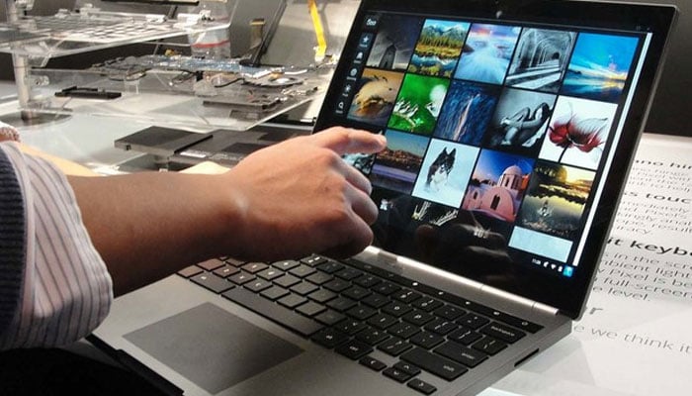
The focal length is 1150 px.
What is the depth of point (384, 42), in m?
0.931
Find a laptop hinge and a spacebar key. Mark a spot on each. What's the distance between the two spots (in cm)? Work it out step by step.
Laptop hinge: pixel (482, 287), depth ≈ 80.3 cm
Spacebar key: pixel (273, 311), depth ≈ 78.2 cm
Gap across the image ≈ 14.6 cm
Depth gap = 80.3 − 78.2 = 2.1 cm
Total distance = √(gap across the image² + depth gap²) = √(14.6² + 2.1²) = 14.8 cm
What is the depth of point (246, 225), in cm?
71.5
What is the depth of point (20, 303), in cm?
60.1
